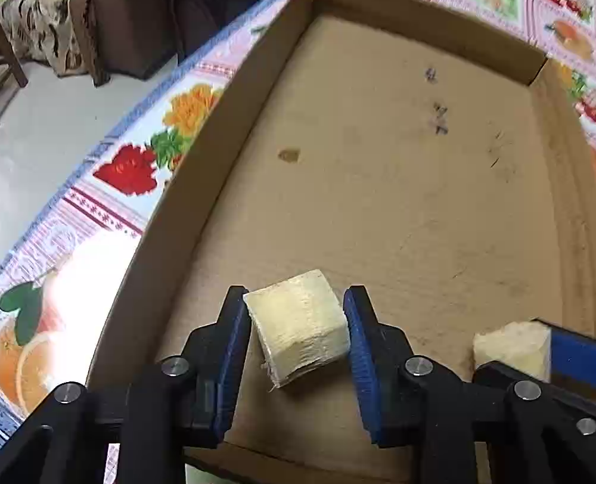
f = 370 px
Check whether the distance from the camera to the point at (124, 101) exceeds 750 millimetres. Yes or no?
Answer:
Yes
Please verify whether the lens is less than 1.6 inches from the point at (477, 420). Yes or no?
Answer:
No
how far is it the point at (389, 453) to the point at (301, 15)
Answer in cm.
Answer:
Roughly 26.5 centimetres
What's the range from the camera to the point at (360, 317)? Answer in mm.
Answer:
Roughly 101 millimetres
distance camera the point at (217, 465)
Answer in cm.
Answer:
Roughly 9.2 centimetres
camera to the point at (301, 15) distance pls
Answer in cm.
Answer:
Roughly 22.3 centimetres
